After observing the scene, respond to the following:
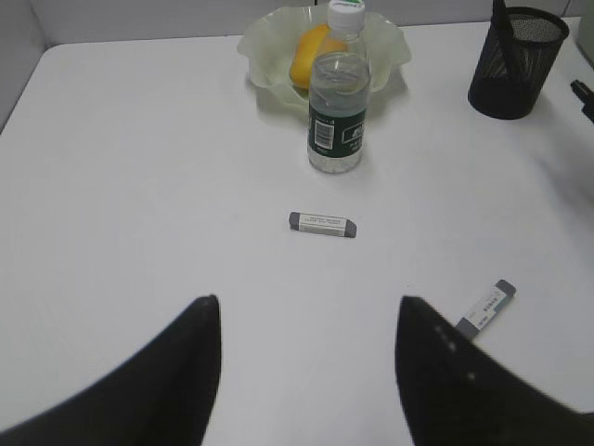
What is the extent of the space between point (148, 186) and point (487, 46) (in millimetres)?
404

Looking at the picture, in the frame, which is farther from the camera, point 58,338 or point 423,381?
point 58,338

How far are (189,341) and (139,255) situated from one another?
0.352 meters

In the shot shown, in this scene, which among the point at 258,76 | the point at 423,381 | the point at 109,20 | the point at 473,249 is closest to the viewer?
the point at 423,381

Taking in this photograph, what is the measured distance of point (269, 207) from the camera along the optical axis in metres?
0.461

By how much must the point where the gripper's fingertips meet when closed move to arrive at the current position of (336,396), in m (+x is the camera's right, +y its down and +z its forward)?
(0.026, 0.105, 0.218)

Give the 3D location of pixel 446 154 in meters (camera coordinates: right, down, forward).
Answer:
(0.167, -0.057, 0.510)

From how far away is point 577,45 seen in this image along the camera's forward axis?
25.94 inches

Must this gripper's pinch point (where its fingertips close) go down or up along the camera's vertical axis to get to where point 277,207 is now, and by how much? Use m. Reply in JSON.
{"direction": "up", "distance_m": 0.033}

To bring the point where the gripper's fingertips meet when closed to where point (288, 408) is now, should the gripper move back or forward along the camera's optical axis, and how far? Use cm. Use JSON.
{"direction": "forward", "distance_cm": 21.3}

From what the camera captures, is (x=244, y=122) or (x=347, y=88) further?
(x=244, y=122)

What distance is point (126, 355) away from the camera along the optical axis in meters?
0.360

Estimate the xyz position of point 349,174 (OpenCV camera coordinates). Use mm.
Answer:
(56, -34, 491)

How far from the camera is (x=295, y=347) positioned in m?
0.363

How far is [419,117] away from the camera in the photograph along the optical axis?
1.815ft

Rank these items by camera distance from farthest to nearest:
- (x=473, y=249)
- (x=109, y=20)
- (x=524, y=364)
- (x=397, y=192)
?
(x=109, y=20) → (x=397, y=192) → (x=473, y=249) → (x=524, y=364)

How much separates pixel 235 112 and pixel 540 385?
419 mm

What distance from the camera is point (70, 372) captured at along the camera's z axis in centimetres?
35.1

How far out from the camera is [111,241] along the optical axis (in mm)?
434

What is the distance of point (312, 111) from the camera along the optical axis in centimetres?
44.8

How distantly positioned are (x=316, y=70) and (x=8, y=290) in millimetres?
333

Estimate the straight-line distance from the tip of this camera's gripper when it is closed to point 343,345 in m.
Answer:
0.258

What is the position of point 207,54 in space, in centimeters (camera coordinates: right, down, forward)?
(-12.7, -21.5, 65.0)

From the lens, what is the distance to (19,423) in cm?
32.7

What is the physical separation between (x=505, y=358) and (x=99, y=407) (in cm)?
35.5

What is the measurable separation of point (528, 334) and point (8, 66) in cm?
63.2

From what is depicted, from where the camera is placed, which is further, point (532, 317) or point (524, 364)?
point (532, 317)
